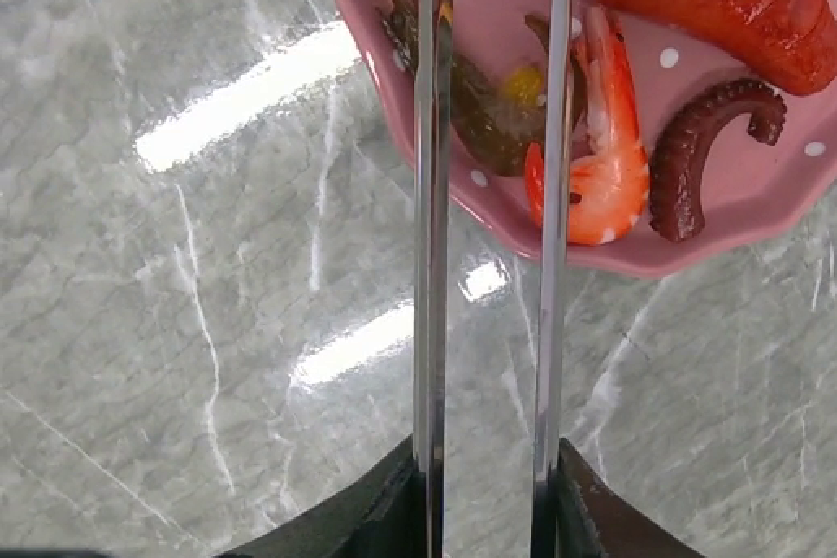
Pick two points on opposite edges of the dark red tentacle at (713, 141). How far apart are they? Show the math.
Physical size ~ 5.7 cm
Edges: (652, 215), (762, 83)
Size in pixels = sqrt((762 - 652)**2 + (215 - 83)**2) = 172 px
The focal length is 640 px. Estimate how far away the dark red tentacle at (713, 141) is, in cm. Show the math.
Depth = focal length * physical size / size in pixels = 640 * 5.7 / 172 = 21.2 cm
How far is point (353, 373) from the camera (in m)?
0.263
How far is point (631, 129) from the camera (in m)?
0.214
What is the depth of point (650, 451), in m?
0.306
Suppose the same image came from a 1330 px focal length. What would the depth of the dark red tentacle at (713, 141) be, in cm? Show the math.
Depth = focal length * physical size / size in pixels = 1330 * 5.7 / 172 = 44.1 cm
